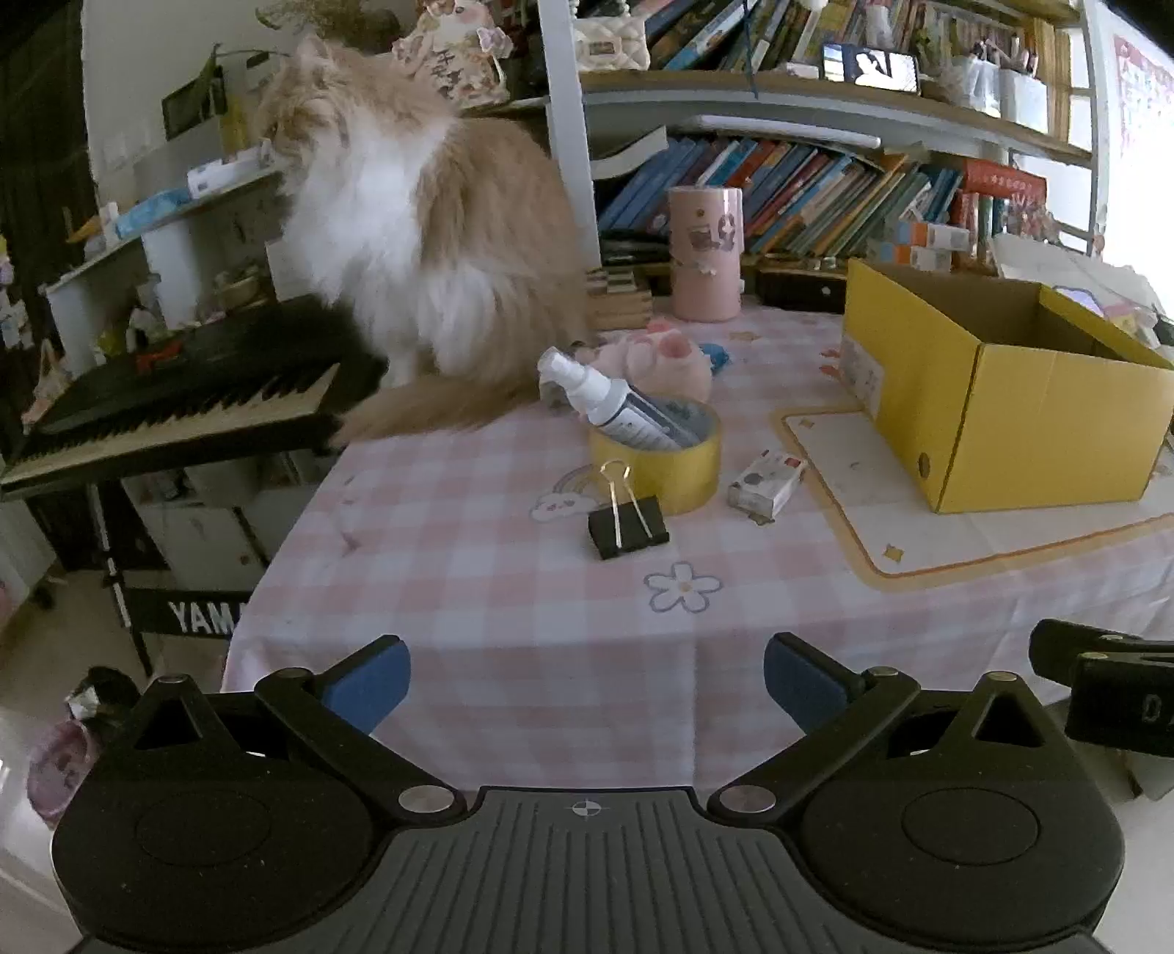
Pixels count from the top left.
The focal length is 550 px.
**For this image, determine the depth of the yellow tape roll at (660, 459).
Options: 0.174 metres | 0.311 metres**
0.311 metres

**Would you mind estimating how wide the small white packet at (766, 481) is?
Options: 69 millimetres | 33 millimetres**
33 millimetres

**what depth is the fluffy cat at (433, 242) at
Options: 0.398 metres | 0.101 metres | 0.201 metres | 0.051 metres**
0.398 metres

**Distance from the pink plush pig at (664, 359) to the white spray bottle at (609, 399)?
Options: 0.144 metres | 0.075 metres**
0.075 metres

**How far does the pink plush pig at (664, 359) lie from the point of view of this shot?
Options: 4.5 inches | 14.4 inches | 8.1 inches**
14.4 inches

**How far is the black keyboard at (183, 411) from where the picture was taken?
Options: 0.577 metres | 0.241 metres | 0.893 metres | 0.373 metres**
0.577 metres

